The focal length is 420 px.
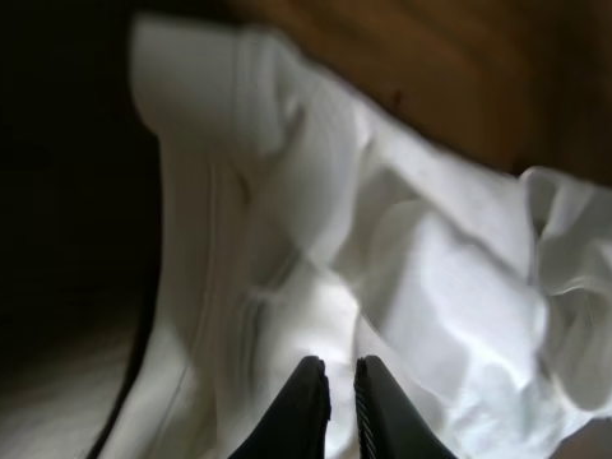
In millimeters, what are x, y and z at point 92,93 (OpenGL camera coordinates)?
(-50, 32, -101)

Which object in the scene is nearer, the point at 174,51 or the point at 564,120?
the point at 174,51

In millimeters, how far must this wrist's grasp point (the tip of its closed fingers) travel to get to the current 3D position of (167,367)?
50

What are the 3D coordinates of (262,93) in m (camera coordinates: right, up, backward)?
(-0.013, 0.040, -0.123)

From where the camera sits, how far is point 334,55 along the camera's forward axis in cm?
13.9

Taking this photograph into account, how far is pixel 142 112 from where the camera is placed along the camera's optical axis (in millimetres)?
108

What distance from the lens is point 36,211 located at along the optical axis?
9.8cm

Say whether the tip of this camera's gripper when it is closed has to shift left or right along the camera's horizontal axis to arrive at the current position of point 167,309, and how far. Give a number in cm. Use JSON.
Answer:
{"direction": "left", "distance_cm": 4.5}

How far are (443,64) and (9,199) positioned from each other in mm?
157

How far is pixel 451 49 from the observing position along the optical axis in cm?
17.3

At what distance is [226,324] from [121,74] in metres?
0.071

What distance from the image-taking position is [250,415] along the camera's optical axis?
4.92 inches

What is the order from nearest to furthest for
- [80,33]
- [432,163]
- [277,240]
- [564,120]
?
[80,33]
[277,240]
[432,163]
[564,120]

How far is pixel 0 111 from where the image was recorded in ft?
0.303

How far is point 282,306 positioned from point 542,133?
190mm

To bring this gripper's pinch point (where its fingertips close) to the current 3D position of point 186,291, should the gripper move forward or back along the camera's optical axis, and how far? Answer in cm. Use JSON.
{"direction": "forward", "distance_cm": 2.2}

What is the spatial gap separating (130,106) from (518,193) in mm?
178

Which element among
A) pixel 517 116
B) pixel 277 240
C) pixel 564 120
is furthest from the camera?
pixel 564 120

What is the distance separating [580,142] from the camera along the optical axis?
256mm

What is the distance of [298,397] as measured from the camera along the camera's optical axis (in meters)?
0.072

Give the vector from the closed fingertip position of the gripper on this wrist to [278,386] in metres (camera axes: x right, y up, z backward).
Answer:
(-0.016, -0.015, -0.033)

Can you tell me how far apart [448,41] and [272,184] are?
0.107 metres

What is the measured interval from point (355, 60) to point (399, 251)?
69mm

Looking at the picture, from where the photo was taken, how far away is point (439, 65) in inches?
6.67

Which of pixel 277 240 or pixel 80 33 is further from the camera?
pixel 277 240

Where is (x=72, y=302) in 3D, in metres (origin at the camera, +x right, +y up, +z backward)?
(-0.055, -0.017, -0.103)

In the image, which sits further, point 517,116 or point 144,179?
point 517,116
